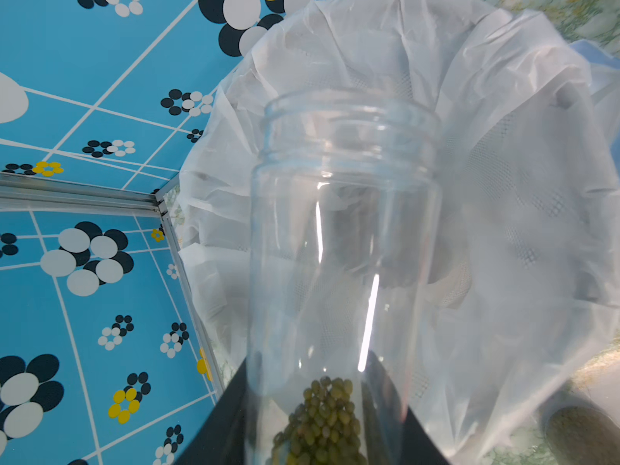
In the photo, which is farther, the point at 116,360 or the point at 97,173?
the point at 97,173

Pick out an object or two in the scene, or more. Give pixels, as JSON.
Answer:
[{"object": "open tall jar", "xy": [344, 241]}]

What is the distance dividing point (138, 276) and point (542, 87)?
0.631 metres

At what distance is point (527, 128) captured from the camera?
5.39 inches

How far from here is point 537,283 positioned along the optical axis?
13.0 cm

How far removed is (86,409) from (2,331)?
0.148m

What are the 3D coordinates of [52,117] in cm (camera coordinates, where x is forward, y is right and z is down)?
(36.0, -37.2, -15.6)

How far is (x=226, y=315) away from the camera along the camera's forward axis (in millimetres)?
176

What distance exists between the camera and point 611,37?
30.0 centimetres

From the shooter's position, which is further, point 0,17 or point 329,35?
point 0,17

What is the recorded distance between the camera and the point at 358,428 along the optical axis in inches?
2.53

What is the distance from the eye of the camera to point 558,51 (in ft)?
0.351

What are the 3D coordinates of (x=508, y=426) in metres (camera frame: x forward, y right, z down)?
(0.114, 0.082, 0.076)

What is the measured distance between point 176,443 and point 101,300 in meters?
0.267

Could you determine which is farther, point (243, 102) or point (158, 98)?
point (158, 98)

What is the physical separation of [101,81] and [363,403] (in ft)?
1.575

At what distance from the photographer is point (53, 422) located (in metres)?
0.351

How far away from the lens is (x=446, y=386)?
0.423ft
